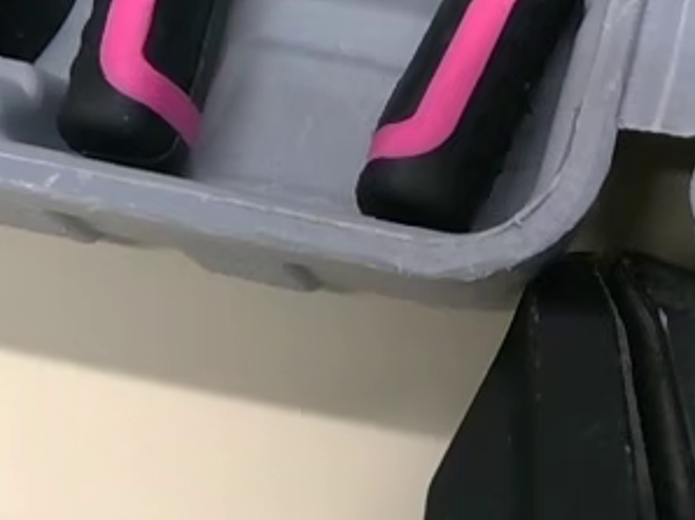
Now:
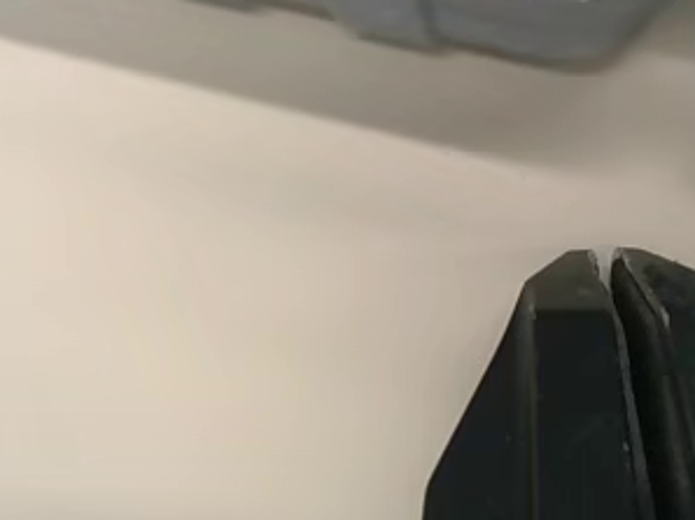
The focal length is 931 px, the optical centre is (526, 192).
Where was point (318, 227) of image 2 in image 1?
[191, 514]
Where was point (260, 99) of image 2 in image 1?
[126, 352]
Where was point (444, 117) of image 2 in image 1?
[336, 370]
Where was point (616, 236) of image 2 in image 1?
hidden
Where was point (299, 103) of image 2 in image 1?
[171, 357]
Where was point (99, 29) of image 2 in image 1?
out of view
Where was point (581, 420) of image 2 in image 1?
on the gripper
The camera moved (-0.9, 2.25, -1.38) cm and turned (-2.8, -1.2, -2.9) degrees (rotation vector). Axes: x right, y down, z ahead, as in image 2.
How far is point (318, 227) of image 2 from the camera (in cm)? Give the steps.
In image 1: (191, 514)
Lens distortion: small
With the camera's turn undone = (191, 514) rotated by (2.8, 1.2, 2.9) degrees = (203, 445)
Shift in y = 445 - 227 = 218 px
Pixels from centre = 445 - 192 = 253 px
Depth = (focal length * move down - pixels from centre * move ahead) / shift = (931 * 2.25 - 253 * (-1.38)) / 218 = (2094.75 - (-349.14)) / 218 = 2443.89 / 218 = 11.2 cm
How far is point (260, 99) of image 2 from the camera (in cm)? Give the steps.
In image 1: (126, 352)
Lens distortion: small
With the camera's turn undone = (126, 352) rotated by (2.8, 1.2, 2.9) degrees = (145, 285)
Shift in y = 285 - 99 = 186 px
Pixels from centre = 285 - 192 = 93 px
Depth = (focal length * move down - pixels from centre * move ahead) / shift = (931 * 2.25 - 93 * (-1.38)) / 186 = (2094.75 - (-128.34)) / 186 = 2223.09 / 186 = 12.0 cm
